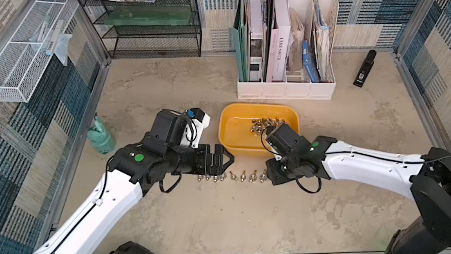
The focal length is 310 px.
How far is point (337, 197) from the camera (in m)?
0.880
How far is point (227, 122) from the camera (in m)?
1.024
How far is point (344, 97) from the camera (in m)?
1.095
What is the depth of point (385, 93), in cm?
111.6
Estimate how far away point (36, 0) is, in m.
0.827
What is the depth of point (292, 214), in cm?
85.2
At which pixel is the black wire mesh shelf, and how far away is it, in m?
(164, 27), 1.162 m
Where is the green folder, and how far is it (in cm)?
(240, 27), 85.6 cm
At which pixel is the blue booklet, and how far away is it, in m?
(310, 65), 0.988 m
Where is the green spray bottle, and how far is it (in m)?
(104, 142), 0.928 m
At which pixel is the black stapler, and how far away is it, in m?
(365, 70), 1.121 m
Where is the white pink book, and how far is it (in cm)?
(278, 53), 101.5 cm
